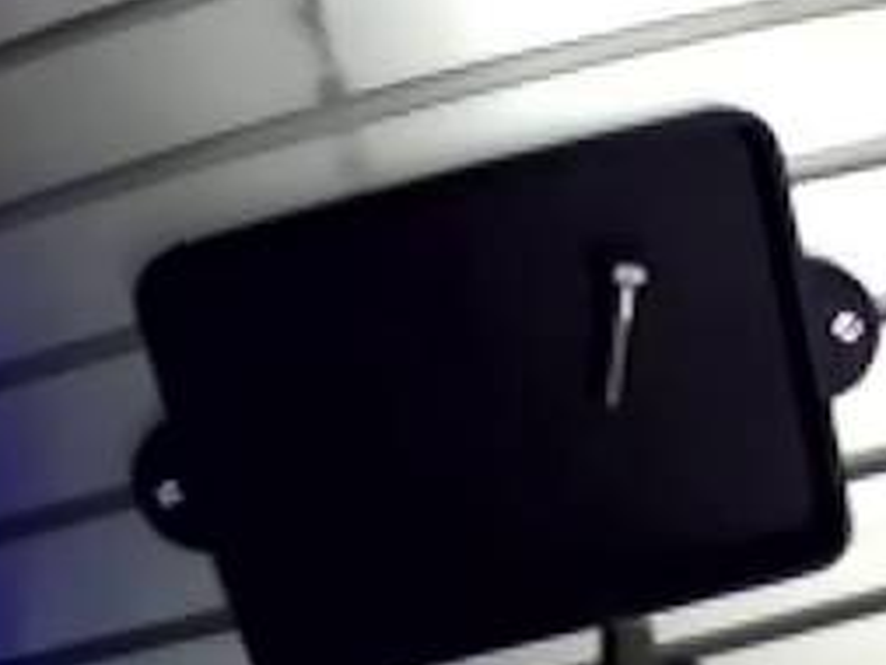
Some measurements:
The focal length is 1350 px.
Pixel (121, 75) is 0.00 meters above the table.
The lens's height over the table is 0.41 meters.
